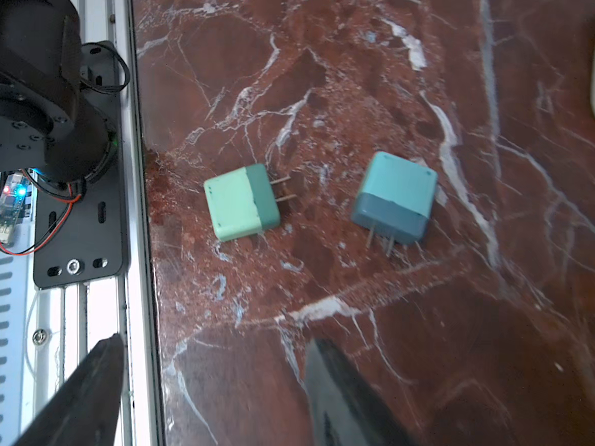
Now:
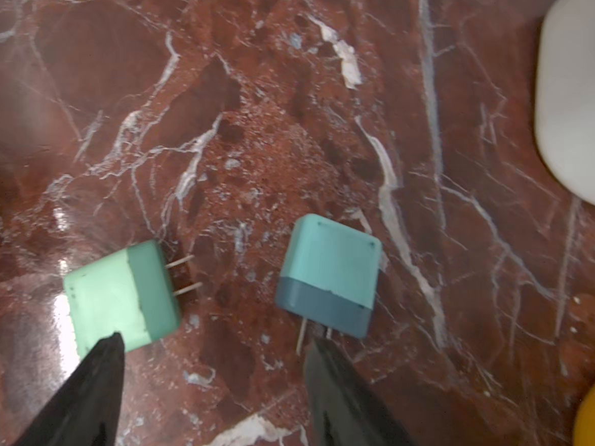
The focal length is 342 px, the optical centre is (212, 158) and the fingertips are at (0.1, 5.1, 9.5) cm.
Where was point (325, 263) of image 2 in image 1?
[390, 183]
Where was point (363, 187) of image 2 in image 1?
[426, 142]
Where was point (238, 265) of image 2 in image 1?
[322, 192]
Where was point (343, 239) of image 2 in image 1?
[405, 167]
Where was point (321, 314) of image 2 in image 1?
[386, 218]
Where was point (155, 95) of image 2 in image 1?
[262, 76]
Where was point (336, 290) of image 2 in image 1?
[398, 201]
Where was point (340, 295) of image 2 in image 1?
[401, 205]
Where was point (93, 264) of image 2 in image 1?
[223, 175]
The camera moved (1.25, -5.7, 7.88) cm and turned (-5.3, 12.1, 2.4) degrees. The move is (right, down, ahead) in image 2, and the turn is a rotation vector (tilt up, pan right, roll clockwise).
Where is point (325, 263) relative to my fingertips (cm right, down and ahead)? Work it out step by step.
Match in image 1: (390, 183)
Lens distortion: small
Without the rotation = (390, 183) rotated by (5.3, -12.1, -2.4) degrees = (306, 145)
Disparity in y = 145 - 263 = -118 px
Pixels from centre = 145 - 158 = -13 px
Depth = (focal length · move down - pixels from centre · move ahead) / disparity = (342 · (-5.7) - (-13) · 7.88) / (-118) = (-1949.4 - (-102.44)) / (-118) = -1846.96 / (-118) = 15.7 cm
Right of the camera ≈ 5.2 cm
Down from the camera ≈ 4.5 cm
Offset = (right, down, depth) - fingertips = (5.2, 4.5, 15.7) - (0.1, 5.1, 9.5) = (5.1, -0.6, 6.2) cm
Between the fingers? no
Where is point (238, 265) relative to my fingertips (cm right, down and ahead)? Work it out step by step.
Match in image 1: (322, 192)
Lens distortion: small
Without the rotation = (322, 192) rotated by (5.3, -12.1, -2.4) degrees = (247, 156)
Disparity in y = 156 - 265 = -109 px
Pixels from centre = 156 - 158 = -2 px
Depth = (focal length · move down - pixels from centre · move ahead) / disparity = (342 · (-5.7) - (-2) · 7.88) / (-109) = (-1949.4 - (-15.76)) / (-109) = -1933.64 / (-109) = 17.7 cm
Right of the camera ≈ 1.4 cm
Down from the camera ≈ 5.2 cm
Offset = (right, down, depth) - fingertips = (1.4, 5.2, 17.7) - (0.1, 5.1, 9.5) = (1.3, 0.1, 8.2) cm
Between the fingers? no
